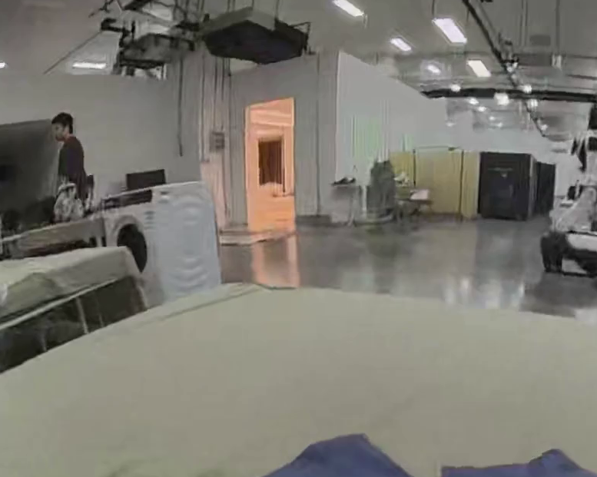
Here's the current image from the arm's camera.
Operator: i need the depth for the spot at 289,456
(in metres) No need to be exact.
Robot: 0.46 metres, roughly.
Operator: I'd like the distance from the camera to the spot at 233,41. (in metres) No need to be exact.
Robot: I'd estimate 6.94 metres.
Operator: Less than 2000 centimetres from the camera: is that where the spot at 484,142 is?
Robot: Yes
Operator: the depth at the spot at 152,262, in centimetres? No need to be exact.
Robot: It's about 284 centimetres away.
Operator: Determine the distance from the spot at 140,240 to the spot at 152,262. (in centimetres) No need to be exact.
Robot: That's roughly 17 centimetres.
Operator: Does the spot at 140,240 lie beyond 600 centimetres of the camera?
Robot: No
